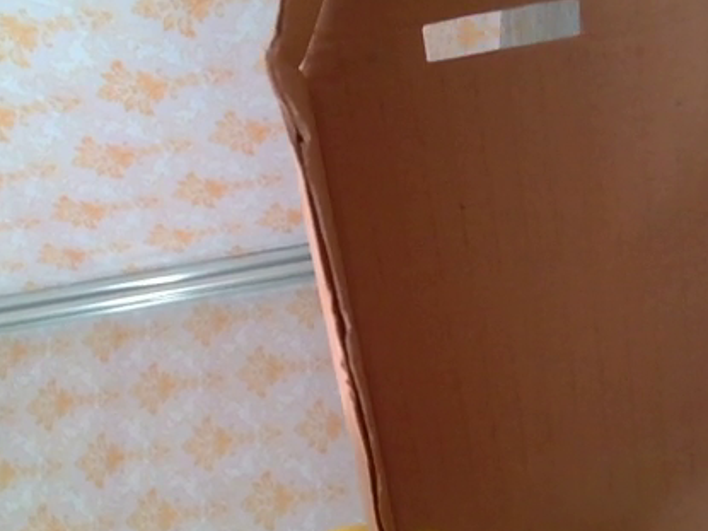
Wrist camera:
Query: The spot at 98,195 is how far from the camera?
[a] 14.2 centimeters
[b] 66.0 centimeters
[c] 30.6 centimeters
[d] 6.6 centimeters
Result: b
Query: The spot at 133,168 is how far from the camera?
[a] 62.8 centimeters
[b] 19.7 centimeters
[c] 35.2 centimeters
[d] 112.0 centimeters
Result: a
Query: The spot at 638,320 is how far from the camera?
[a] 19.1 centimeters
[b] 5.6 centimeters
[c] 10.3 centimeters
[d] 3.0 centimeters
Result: c
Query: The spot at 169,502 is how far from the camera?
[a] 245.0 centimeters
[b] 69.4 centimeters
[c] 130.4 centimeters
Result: b
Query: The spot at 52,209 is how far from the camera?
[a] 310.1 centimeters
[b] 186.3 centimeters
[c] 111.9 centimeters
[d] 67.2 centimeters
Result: d
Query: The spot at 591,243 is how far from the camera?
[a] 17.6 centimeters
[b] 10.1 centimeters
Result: b
